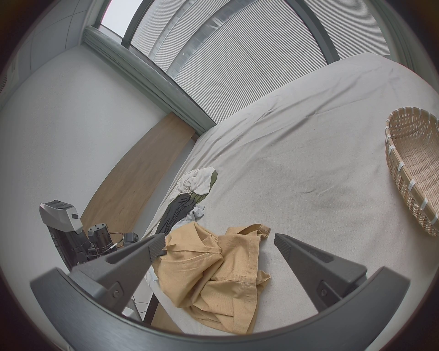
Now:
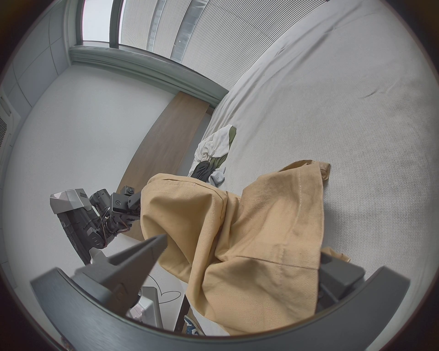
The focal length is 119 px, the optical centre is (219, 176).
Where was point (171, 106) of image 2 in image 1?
[160, 124]
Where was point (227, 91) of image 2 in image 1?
[213, 124]
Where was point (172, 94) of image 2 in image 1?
[164, 112]
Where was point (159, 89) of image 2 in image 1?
[153, 104]
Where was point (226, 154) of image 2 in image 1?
[206, 194]
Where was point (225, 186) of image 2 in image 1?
[203, 221]
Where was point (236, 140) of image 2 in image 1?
[216, 185]
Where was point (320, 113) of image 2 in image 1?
[275, 193]
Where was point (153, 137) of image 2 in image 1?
[138, 152]
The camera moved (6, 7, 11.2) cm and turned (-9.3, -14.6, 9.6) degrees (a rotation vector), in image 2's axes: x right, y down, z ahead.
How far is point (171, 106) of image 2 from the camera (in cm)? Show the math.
Same point in image 1: (160, 124)
Lens distortion: too large to triangulate
Estimated depth: about 106.2 cm
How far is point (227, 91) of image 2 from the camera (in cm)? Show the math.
Same point in image 1: (213, 124)
Lens distortion: too large to triangulate
Estimated depth: about 107.8 cm
